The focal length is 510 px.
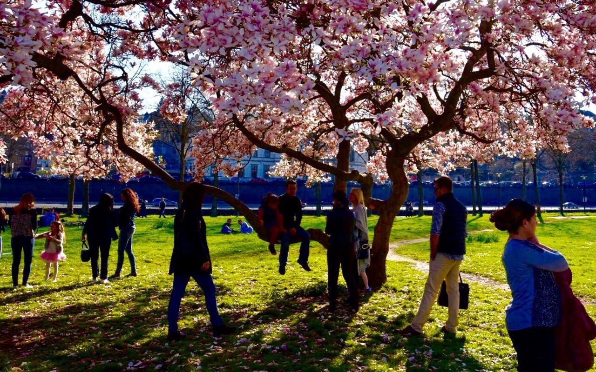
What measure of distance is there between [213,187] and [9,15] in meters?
4.83

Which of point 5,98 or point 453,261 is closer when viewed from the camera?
point 453,261

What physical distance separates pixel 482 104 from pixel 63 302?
957 centimetres

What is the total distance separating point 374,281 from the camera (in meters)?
10.9

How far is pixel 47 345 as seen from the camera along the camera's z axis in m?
6.78

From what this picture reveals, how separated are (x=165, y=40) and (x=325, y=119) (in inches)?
225

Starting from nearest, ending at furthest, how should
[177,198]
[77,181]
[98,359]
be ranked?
[98,359]
[77,181]
[177,198]

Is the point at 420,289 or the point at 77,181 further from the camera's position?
the point at 77,181

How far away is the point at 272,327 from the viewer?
7633mm

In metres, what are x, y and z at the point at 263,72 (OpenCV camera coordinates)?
(-0.41, -1.35, 6.05)

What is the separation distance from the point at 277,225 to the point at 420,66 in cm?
421

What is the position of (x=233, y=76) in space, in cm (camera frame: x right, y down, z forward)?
(-76, -129, 601)

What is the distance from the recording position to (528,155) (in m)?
12.1

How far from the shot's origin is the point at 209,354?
6.26 meters

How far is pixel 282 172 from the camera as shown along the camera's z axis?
23.8 meters

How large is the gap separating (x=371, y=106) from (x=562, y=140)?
5039 millimetres

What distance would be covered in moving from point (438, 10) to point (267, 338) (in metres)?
5.71

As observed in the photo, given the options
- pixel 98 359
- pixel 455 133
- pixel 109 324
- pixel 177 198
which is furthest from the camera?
pixel 177 198

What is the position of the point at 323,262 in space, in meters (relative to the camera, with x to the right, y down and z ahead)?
(0.80, 2.38, 15.80)

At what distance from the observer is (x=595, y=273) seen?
1352cm

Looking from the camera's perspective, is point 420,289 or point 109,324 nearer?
point 109,324

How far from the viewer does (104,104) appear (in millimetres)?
9969

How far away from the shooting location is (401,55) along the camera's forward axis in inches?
270
